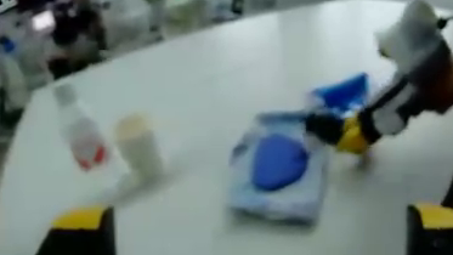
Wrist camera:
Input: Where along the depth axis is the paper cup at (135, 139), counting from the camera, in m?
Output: 0.308 meters.
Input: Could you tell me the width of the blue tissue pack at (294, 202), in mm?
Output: 136 millimeters.
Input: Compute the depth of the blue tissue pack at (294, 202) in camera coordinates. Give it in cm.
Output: 27.9 centimeters.
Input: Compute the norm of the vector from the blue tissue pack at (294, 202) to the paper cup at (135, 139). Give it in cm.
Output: 21.5 centimeters.
